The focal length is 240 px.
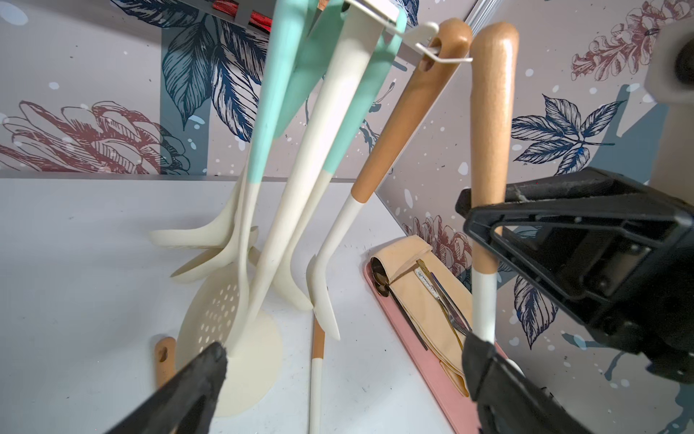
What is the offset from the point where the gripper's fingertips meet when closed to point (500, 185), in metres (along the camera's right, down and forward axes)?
(0.081, -0.063, 0.033)

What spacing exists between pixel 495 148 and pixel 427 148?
71.5 cm

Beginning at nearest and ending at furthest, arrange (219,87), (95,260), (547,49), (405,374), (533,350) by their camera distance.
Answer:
(95,260)
(405,374)
(219,87)
(547,49)
(533,350)

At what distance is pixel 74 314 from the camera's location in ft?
0.973

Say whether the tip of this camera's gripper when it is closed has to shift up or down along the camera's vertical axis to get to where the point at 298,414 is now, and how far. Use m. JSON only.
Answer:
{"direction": "down", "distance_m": 0.210}

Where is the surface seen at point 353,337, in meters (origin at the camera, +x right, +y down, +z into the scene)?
(0.015, 0.216, 0.448)

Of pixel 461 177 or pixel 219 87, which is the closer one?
pixel 219 87

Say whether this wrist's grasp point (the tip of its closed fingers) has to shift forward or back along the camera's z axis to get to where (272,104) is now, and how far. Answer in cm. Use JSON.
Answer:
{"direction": "forward", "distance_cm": 4.1}

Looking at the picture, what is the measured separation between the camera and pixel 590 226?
11.3 centimetres

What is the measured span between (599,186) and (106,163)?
677 millimetres

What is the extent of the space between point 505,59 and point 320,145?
9.9 cm

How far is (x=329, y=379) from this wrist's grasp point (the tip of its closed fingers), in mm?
349

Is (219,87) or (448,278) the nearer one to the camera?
(219,87)

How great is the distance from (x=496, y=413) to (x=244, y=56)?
57.7 centimetres

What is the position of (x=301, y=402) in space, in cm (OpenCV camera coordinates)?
(-6.2, 25.3, 34.5)

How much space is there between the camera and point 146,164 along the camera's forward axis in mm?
493

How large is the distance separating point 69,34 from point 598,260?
2.007 feet

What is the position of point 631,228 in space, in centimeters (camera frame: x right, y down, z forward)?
(12.9, 0.7, 10.9)

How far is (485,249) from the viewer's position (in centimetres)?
14.4

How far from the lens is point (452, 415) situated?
0.432m

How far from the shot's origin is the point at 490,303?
6.25 inches

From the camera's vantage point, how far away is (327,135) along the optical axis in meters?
0.147

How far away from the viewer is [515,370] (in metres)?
0.075

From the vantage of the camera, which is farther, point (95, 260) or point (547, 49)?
point (547, 49)

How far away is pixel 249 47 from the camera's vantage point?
0.468 metres

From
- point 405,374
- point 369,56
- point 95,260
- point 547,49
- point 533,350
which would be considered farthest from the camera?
point 533,350

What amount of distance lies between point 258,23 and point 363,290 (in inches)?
18.47
